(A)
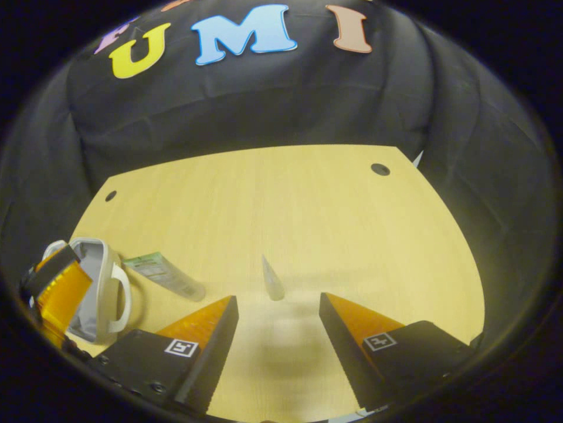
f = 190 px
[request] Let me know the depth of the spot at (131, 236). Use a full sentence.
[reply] Along the camera's viewing axis, the spot at (131, 236) is 13.1 inches out.
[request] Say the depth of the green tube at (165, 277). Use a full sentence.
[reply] The z-distance from the camera to the green tube at (165, 277) is 6.8 inches.
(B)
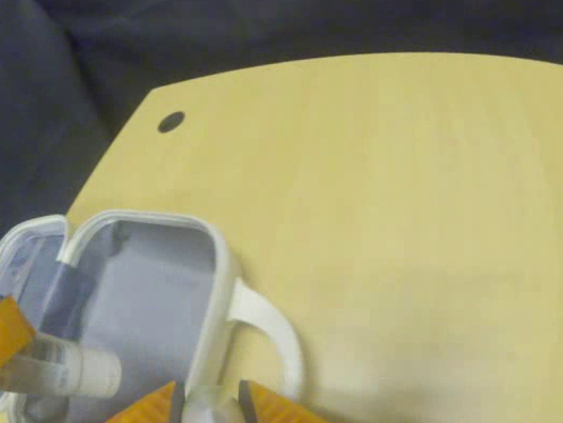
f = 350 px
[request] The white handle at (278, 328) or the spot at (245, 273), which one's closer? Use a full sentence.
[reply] Looking at the spot at (245, 273) and the white handle at (278, 328), the camera sits closer to the white handle at (278, 328).
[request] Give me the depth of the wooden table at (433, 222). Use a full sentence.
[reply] Measured from the camera, the wooden table at (433, 222) is 11.4 inches away.
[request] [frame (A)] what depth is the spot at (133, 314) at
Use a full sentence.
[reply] Looking through the camera, the spot at (133, 314) is about 8.2 inches away.
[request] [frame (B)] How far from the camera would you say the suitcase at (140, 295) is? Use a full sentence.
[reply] The suitcase at (140, 295) has a depth from the camera of 12.6 inches.
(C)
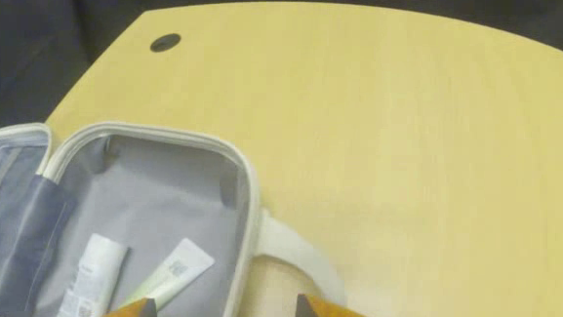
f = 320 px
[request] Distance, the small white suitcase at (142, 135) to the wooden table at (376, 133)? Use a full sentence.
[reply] Taking depth into account, the small white suitcase at (142, 135) and the wooden table at (376, 133) are 8.8 inches apart.
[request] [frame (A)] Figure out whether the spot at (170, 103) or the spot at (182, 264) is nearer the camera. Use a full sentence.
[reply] From the camera's viewpoint, the closer of the spot at (182, 264) and the spot at (170, 103) is the spot at (182, 264).
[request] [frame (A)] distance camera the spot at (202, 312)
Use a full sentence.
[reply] From where the picture was taken, the spot at (202, 312) is about 4.3 inches away.
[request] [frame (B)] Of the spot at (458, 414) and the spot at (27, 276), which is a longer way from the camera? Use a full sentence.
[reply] Of the spot at (458, 414) and the spot at (27, 276), the more remote from the camera is the spot at (27, 276).
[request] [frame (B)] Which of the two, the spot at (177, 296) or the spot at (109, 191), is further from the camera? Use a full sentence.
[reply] For the spot at (177, 296) versus the spot at (109, 191), the deeper object is the spot at (109, 191).
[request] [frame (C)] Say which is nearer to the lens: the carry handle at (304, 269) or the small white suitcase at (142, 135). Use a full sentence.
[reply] In the comparison between the carry handle at (304, 269) and the small white suitcase at (142, 135), the closer to the camera is the carry handle.
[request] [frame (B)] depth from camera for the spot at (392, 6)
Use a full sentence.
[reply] Relative to the camera, the spot at (392, 6) sits at a depth of 21.4 inches.
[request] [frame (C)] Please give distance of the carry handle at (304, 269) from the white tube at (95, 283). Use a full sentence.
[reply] Between the carry handle at (304, 269) and the white tube at (95, 283), the distance is 6.6 inches.
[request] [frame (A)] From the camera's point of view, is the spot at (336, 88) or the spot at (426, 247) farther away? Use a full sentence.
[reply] Between the spot at (426, 247) and the spot at (336, 88), the greater distance from the camera belongs to the spot at (336, 88).
